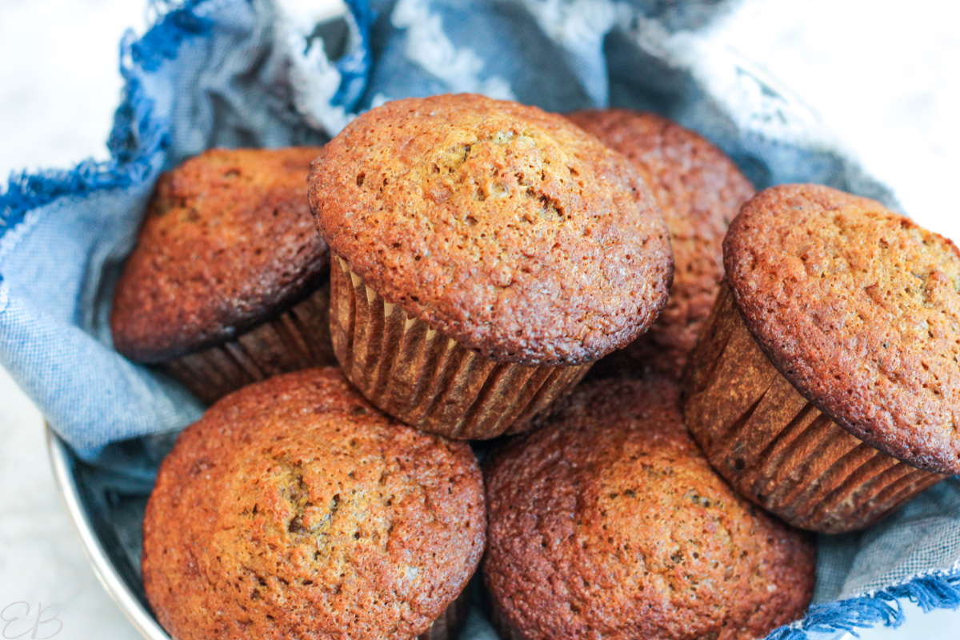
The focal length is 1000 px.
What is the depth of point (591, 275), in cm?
19.1
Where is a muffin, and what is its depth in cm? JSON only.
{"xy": [480, 259], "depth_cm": 18.6}
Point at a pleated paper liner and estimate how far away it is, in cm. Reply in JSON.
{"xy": [434, 370], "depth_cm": 20.3}
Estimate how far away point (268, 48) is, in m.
0.263
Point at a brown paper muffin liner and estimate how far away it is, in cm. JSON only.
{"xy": [784, 437], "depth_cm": 20.2}
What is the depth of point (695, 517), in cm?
21.0
